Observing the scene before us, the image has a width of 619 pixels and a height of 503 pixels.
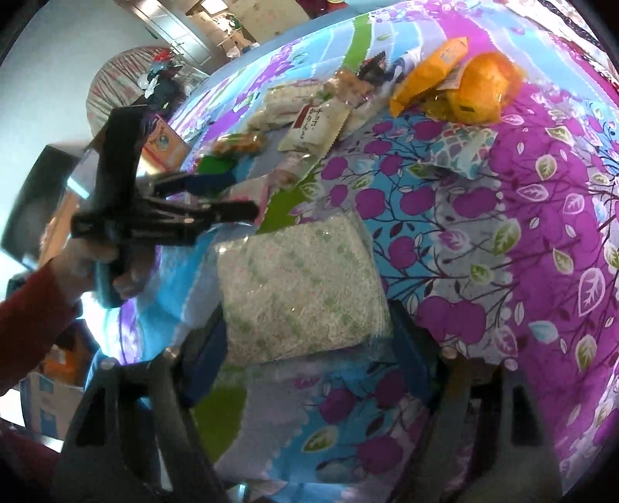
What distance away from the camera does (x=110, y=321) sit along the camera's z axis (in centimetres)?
29.6

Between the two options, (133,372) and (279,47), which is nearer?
(133,372)

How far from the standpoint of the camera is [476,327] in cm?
8.7

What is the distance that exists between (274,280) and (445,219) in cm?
10.2

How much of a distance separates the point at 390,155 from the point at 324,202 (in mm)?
64

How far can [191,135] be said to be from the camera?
1.677ft

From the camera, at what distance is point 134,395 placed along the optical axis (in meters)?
0.053

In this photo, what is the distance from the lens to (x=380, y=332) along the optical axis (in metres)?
0.093

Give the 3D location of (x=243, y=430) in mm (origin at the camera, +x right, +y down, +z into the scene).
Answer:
(-40, 120, 117)

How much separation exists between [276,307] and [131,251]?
157 millimetres

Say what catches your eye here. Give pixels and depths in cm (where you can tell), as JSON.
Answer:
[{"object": "red sleeve", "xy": [31, 310]}, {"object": "cream packet", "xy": [313, 128], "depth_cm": 20.1}, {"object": "white speckled pack", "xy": [301, 294], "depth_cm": 10.1}]

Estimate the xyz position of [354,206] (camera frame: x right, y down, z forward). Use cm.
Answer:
(3.4, -2.8, 16.0)

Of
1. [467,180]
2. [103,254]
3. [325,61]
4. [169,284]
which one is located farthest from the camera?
[325,61]

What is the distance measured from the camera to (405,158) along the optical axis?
0.513ft

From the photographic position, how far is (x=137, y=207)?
15.0 cm

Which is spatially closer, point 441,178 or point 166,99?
point 441,178

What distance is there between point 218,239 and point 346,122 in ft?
0.546

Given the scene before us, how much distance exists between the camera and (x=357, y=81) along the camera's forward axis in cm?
18.7
